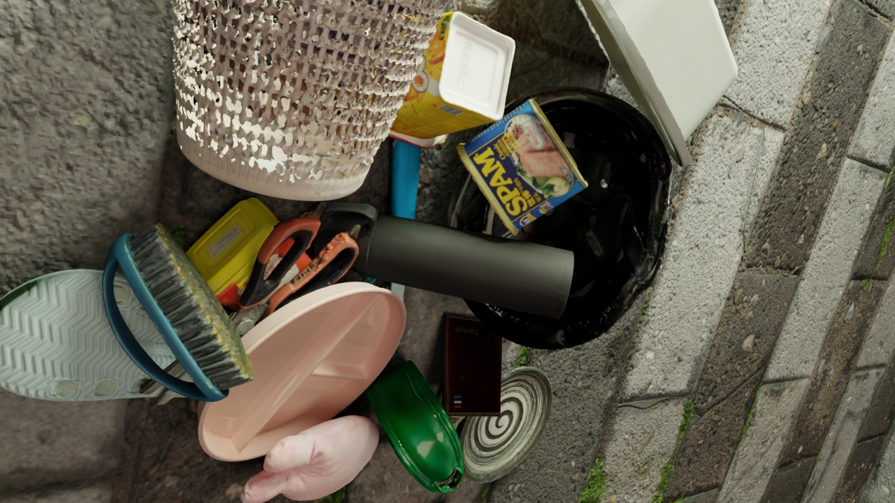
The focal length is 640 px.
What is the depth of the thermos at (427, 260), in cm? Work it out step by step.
Edges: (320, 228), (571, 286)
Physical span parallel to the image plane ≈ 24.7 cm
Apparent span = √((571 - 320)² + (286 - 228)²) = 258 px
Depth = focal length × physical span / apparent span = 640 × 24.7 / 258 = 61.3 cm
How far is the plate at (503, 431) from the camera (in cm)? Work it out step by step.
Edges: (547, 377), (465, 475)
Physical span parallel to the image plane ≈ 17.8 cm
Apparent span = √((547 - 465)² + (475 - 377)²) = 128 px
Depth = focal length × physical span / apparent span = 640 × 17.8 / 128 = 89.0 cm
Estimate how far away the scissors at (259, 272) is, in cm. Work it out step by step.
Edges: (225, 312), (356, 224)
Physical span parallel to the image plane ≈ 13.3 cm
Apparent span = √((356 - 225)² + (312 - 224)²) = 158 px
Depth = focal length × physical span / apparent span = 640 × 13.3 / 158 = 53.9 cm
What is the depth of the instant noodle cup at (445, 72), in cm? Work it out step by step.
Edges: (477, 21), (422, 147)
Physical span parallel to the image plane ≈ 12.7 cm
Apparent span = √((477 - 422)² + (147 - 21)²) = 137 px
Depth = focal length × physical span / apparent span = 640 × 12.7 / 137 = 59.3 cm
